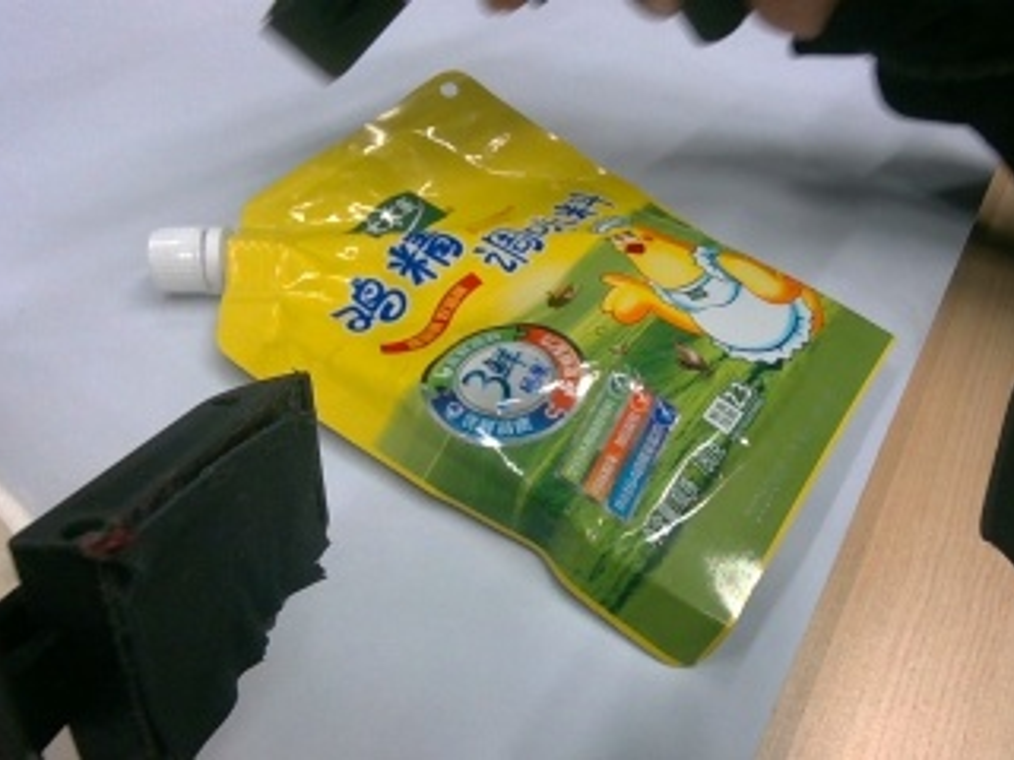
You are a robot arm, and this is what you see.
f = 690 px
<question>Tell me how wide the cap is. (in mm) Digits only.</question>
<answer>21</answer>
<question>What depth would a depth sensor at the camera report for the cap in mm? Digits only.</question>
<answer>203</answer>
<question>How far is the yellow-green pouch from me, looking through this camera in mm? Digits only.</question>
<answer>181</answer>
